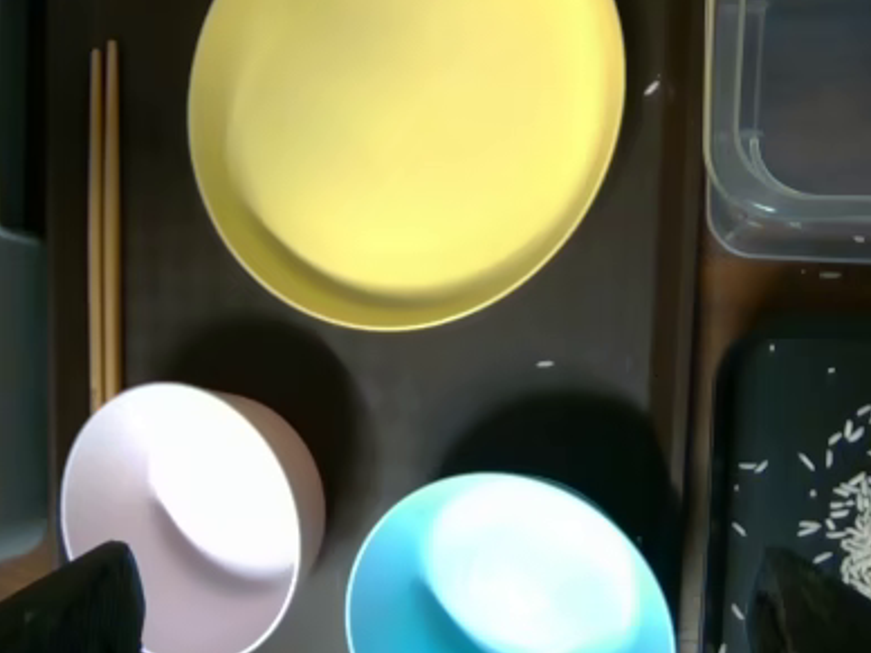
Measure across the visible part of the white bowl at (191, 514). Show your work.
True size ≈ 11.9 cm
Edges: (106, 402), (281, 618)
Size in the image = √((281 - 106)² + (618 - 402)²) = 278 px
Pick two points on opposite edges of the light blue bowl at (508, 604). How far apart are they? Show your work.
True size ≈ 11.8 cm
Edges: (346, 611), (670, 611)
Size in the image = 670 - 346 = 324 px
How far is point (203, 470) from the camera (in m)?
0.343
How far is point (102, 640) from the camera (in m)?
0.086
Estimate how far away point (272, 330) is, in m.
0.333
